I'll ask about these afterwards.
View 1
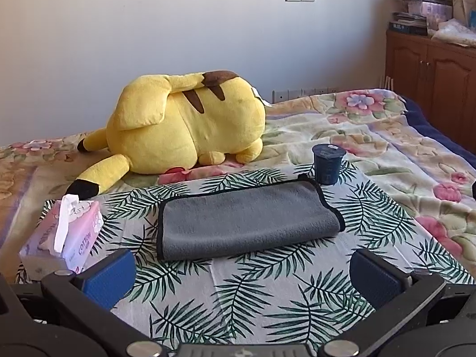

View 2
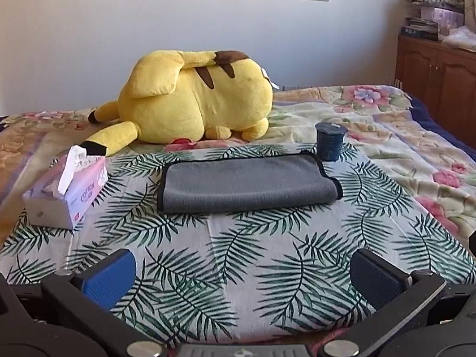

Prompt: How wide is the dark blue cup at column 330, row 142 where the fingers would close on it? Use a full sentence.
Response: The dark blue cup at column 330, row 142 is approximately 2.2 inches in width.

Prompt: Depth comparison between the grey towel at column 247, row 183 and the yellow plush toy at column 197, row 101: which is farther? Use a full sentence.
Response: Between the yellow plush toy at column 197, row 101 and the grey towel at column 247, row 183, the one that lies farther from the camera is the yellow plush toy.

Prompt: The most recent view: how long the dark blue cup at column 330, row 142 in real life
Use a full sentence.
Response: Based on the photo, the length of the dark blue cup at column 330, row 142 is estimated at 3.1 inches.

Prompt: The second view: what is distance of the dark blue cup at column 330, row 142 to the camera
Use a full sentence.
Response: Along the camera's viewing axis, the dark blue cup at column 330, row 142 is 25.2 inches out.

